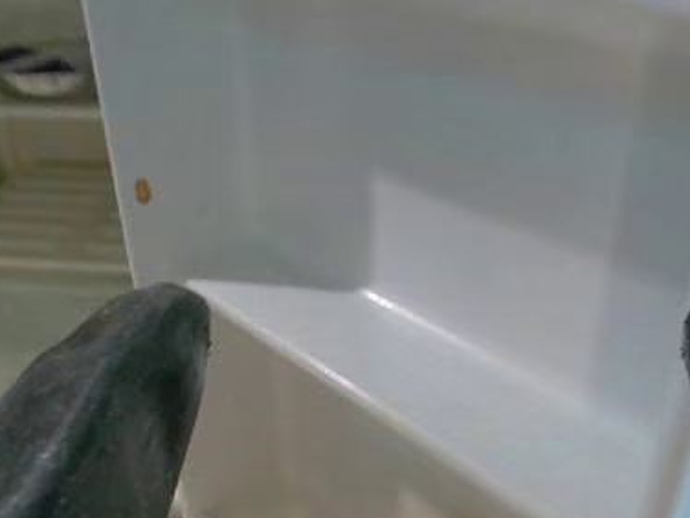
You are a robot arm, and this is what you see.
Input: Is point (x=514, y=296) farther from the camera than point (x=77, y=449), or is it the other way around?
Output: point (x=514, y=296)
Input: Guess how far point (x=511, y=291) is from the lens. Use millimeters. Number only.
Output: 353
Input: whats closer to the camera point (x=489, y=254) or point (x=140, y=359)
Output: point (x=140, y=359)
Input: Is point (x=512, y=270) less than 600mm away from where the picture was taken? True or false?
Output: True.
